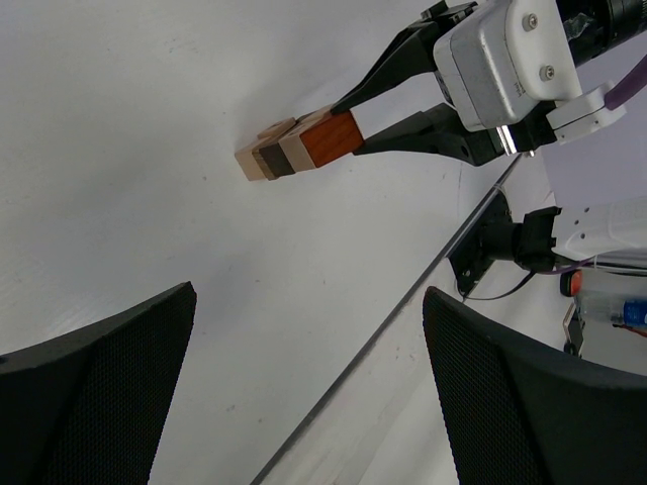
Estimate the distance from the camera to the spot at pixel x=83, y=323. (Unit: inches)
That's 11.9 in.
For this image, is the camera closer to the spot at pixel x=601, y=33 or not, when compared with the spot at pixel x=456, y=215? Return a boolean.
true
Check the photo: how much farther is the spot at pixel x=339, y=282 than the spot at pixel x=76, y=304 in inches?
6.8 in.
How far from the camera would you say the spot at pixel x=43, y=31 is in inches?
Roughly 10.9 in.
